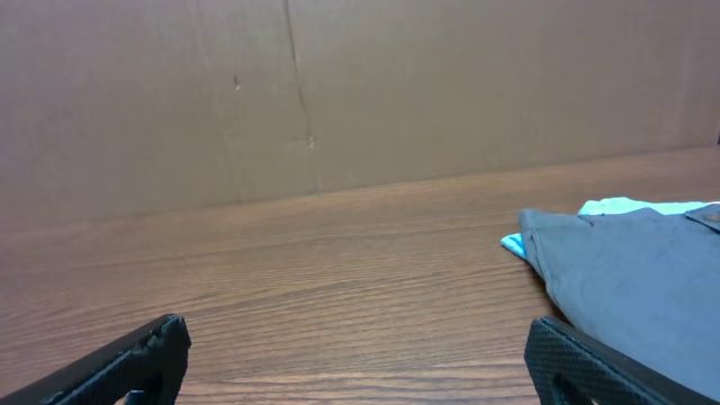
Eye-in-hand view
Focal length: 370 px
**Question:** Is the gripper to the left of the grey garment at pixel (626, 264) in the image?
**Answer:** yes

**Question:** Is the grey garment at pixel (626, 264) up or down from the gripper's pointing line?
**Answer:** down

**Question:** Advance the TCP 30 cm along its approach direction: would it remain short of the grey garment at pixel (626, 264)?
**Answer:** no

